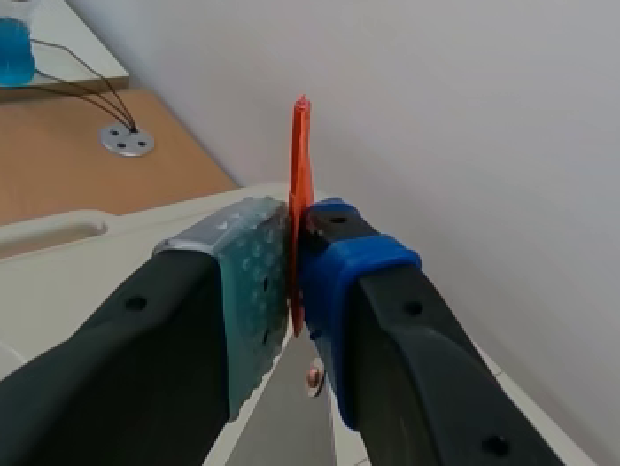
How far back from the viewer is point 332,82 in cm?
82.0

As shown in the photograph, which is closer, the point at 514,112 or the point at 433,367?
the point at 433,367

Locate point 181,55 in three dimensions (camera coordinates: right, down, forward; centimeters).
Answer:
(-19.0, -26.4, 103.9)

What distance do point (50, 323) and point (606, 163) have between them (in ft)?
1.524

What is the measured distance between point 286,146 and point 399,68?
223mm

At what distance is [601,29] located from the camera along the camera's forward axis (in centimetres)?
56.5

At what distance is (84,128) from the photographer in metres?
1.007

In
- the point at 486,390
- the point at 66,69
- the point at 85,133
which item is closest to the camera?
the point at 486,390

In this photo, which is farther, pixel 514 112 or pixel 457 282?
pixel 457 282

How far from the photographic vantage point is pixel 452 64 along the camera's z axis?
0.689 metres

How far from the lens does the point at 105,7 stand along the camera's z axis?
46.12 inches

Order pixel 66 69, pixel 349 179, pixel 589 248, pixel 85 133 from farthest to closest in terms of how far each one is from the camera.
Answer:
pixel 66 69
pixel 85 133
pixel 349 179
pixel 589 248

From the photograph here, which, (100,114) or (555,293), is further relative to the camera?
(100,114)

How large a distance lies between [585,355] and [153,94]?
2.537ft

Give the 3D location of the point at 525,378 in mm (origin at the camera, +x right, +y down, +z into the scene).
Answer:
(225, 152, 713)

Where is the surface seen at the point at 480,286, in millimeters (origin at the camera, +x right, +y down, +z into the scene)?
(182, 56, 729)

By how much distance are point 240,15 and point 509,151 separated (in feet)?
1.425

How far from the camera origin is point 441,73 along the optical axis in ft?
2.300

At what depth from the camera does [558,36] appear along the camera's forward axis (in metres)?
0.596

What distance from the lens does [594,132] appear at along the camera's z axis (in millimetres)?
593

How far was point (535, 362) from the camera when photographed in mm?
699

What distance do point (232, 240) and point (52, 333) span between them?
40.1 cm

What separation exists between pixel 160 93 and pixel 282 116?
0.293m
